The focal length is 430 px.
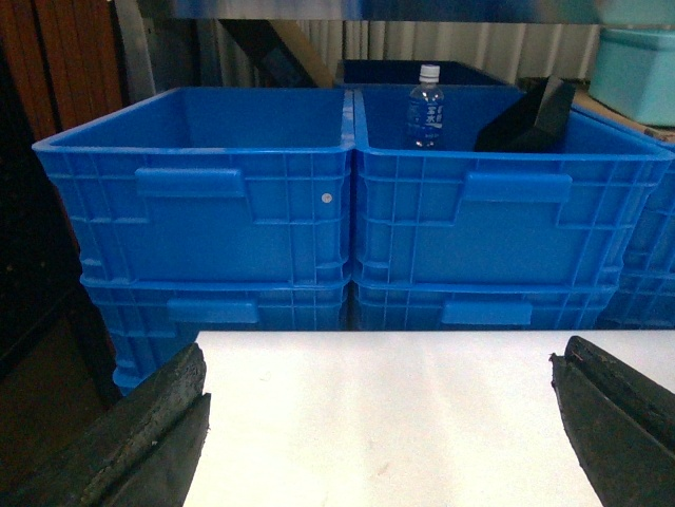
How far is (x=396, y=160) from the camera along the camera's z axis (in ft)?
1.35

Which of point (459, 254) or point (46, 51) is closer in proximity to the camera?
point (459, 254)

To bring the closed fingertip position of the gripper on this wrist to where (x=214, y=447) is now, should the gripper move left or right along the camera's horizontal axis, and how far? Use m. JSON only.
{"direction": "left", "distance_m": 0.122}

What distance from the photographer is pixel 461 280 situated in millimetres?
487

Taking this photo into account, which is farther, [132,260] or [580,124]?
[580,124]

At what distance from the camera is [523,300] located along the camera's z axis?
1.629 ft

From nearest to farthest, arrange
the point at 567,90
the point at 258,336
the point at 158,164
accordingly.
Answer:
the point at 158,164 → the point at 258,336 → the point at 567,90

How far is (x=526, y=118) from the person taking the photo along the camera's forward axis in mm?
630

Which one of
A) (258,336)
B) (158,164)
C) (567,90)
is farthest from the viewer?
(567,90)

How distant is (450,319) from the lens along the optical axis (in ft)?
1.63

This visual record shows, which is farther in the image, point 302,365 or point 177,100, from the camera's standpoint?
point 177,100

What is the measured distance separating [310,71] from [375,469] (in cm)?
112.7

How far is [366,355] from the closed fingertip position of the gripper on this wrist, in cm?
37.3

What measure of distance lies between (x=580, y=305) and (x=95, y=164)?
54.7cm

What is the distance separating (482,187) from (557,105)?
0.29 metres

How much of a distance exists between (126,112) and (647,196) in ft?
2.06

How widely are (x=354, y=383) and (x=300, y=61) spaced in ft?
3.34

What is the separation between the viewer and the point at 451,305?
490 millimetres

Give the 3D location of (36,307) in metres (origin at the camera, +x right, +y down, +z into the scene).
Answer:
(-0.602, 0.086, 0.822)

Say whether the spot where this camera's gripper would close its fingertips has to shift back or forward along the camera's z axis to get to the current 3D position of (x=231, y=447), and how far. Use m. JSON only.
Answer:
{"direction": "forward", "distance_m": 0.264}

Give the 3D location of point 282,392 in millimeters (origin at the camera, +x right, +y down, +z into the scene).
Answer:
(-64, 127, 419)

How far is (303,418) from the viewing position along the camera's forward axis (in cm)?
39.1

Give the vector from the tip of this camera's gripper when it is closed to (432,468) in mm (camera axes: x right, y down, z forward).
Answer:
(62, 146, 248)

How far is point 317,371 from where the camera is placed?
44.3 cm

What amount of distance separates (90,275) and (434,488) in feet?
1.38

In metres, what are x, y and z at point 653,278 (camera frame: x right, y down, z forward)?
(0.375, 0.018, 0.519)

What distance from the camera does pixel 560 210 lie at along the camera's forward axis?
43.7 cm
